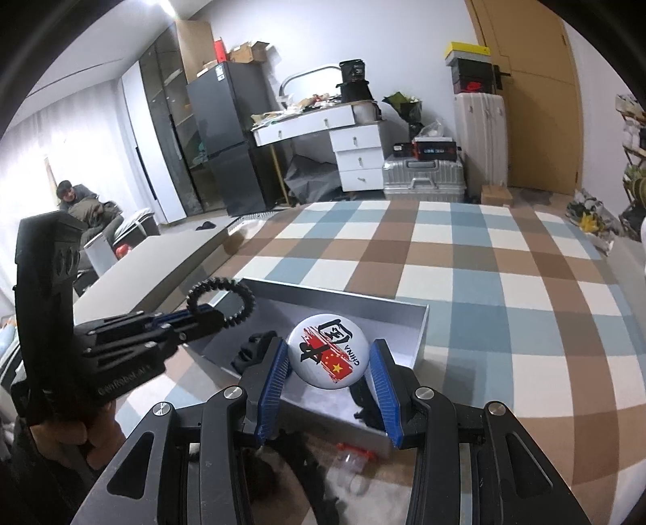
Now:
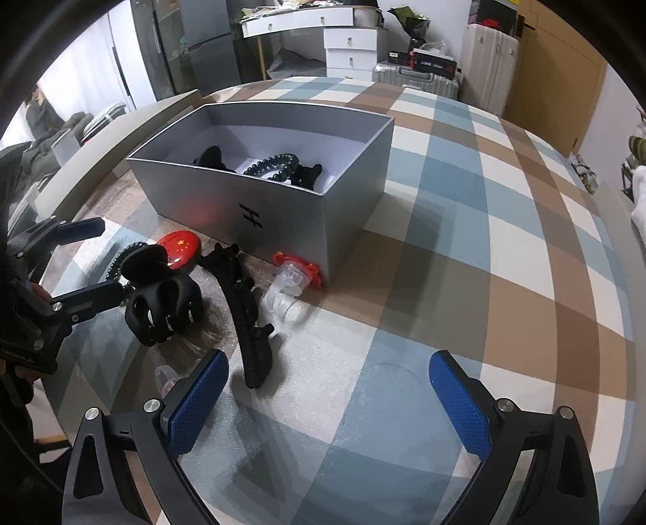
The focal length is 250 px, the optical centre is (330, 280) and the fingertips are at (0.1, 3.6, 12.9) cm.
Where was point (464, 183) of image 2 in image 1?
[488, 324]
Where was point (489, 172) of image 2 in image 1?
[511, 296]
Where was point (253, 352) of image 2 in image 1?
[326, 518]
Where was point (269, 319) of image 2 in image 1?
[336, 492]
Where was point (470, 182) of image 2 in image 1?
[494, 319]
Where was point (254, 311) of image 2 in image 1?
[321, 486]
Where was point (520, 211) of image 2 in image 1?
[541, 332]
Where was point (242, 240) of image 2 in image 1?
[304, 429]
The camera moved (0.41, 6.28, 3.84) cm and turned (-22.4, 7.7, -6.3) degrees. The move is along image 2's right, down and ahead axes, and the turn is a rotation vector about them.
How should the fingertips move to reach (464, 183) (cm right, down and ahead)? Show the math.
Same point in image 1: (488, 324)
Lens distortion: too large to triangulate
Depth by eye ≈ 19.6 cm
Right of the camera ≈ 12.5 cm
Down from the camera ≈ -9.0 cm
Offset = (right, down, depth) − fingertips = (12.5, -9.0, 19.6) − (0.1, 3.6, 12.9) = (12.4, -12.6, 6.7) cm
Between the fingers? no
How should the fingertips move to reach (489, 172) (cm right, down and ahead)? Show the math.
Same point in image 1: (511, 296)
Lens distortion: too large to triangulate
Depth by eye ≈ 21.1 cm
Right of the camera ≈ 17.3 cm
Down from the camera ≈ -11.8 cm
Offset = (right, down, depth) − fingertips = (17.3, -11.8, 21.1) − (0.1, 3.6, 12.9) = (17.2, -15.4, 8.2) cm
Between the fingers? no
